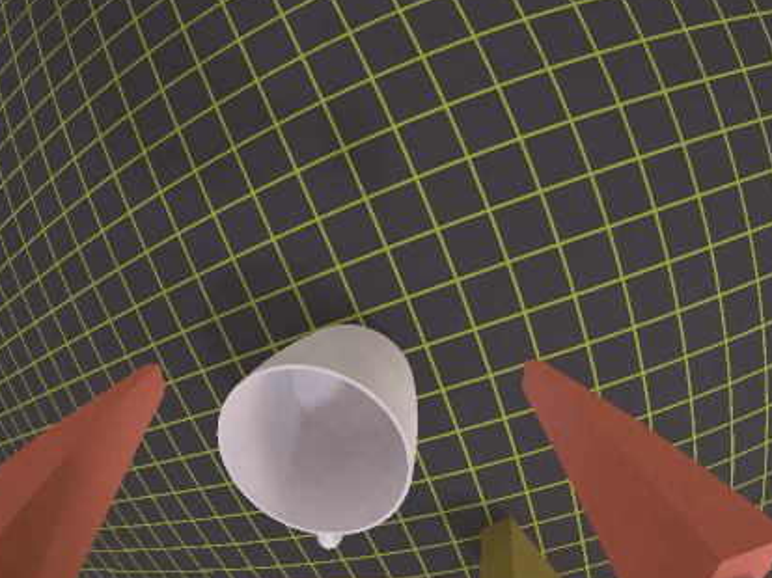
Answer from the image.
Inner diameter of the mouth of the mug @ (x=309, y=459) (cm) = 9.1
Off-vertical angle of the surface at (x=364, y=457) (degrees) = 9
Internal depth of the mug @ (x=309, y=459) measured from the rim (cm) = 8.1
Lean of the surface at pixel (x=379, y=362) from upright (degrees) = 5
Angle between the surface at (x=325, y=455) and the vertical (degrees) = 9
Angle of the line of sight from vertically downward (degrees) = 17
